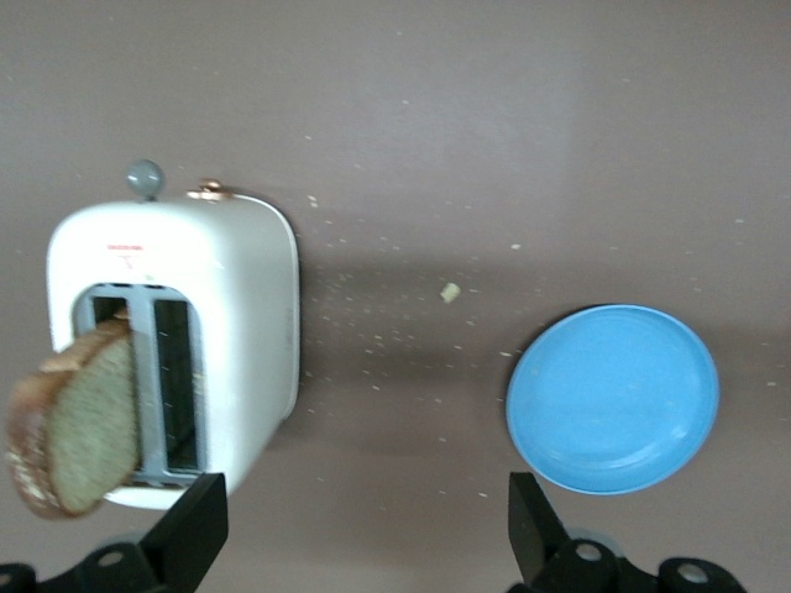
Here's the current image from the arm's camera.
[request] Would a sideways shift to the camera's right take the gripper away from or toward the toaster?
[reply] Away from.
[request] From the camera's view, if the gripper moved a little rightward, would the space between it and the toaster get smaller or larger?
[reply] Larger.
